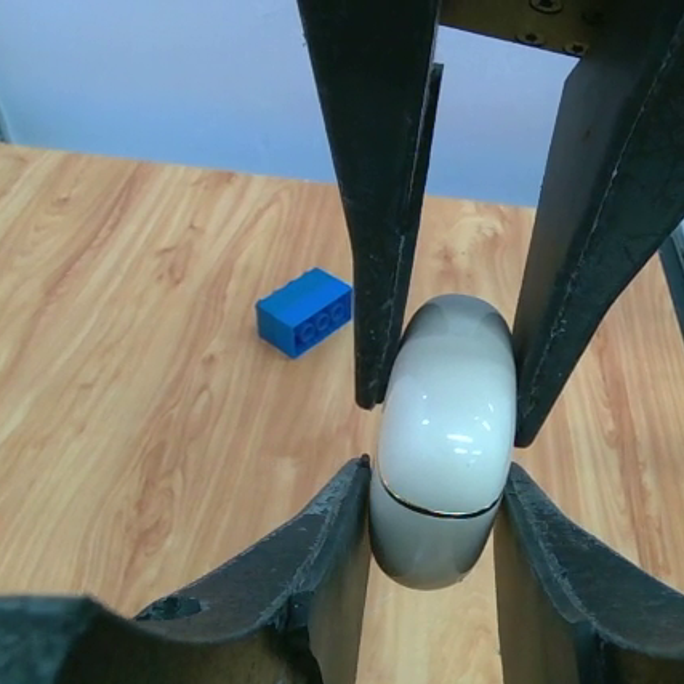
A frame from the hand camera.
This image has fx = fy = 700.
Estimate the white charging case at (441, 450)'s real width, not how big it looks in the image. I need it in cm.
2 cm
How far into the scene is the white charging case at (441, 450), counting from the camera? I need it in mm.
108 mm
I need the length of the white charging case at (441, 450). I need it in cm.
5 cm
